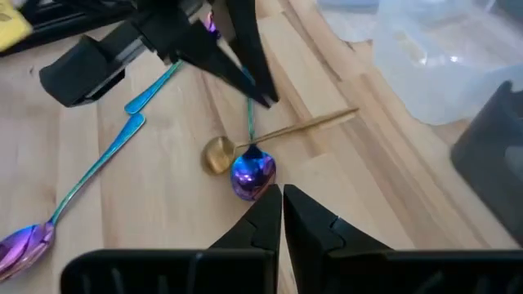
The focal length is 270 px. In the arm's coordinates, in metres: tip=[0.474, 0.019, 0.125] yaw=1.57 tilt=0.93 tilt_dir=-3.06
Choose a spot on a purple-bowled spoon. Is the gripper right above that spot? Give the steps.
Purple-bowled spoon: pixel (24, 246)
Going straight down, the gripper lands at: (290, 255)
Gap right in the picture ≈ -0.226 m
Gap up in the picture ≈ 0.008 m
Picture right, in the arm's axes = (cos(yaw), sin(yaw)) = (cos(1.57), sin(1.57)) = (0.001, 1.000)
Picture up, in the arm's axes = (-sin(yaw), cos(yaw)) = (-1.000, 0.001)
Move = gap right · picture right + gap up · picture up = -0.226 · (0.001, 1.000) + 0.008 · (-1.000, 0.001) = (-0.008, -0.226) m
Goal = tip + move = (0.474, 0.019) + (-0.008, -0.226) = (0.466, -0.207) m
Length of the move = √((-0.008)² + (-0.226)²) = 0.226 m
Lined up (within 0.02 m)? 0.226 ≥ 0.02, so no
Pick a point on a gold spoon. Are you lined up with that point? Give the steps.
Gold spoon: pixel (218, 153)
Going straight down, the gripper lands at: (290, 255)
Gap right in the picture ≈ -0.067 m
Gap up in the picture ≈ 0.099 m
Picture right, in the arm's axes = (cos(yaw), sin(yaw)) = (cos(1.57), sin(1.57)) = (0.001, 1.000)
Picture up, in the arm's axes = (-sin(yaw), cos(yaw)) = (-1.000, 0.001)
Move = gap right · picture right + gap up · picture up = -0.067 · (0.001, 1.000) + 0.099 · (-1.000, 0.001) = (-0.099, -0.067) m
Goal = tip + move = (0.474, 0.019) + (-0.099, -0.067) = (0.375, -0.048) m
Length of the move = √((-0.099)² + (-0.067)²) = 0.120 m
Lined up (within 0.02 m)? 0.120 ≥ 0.02, so no
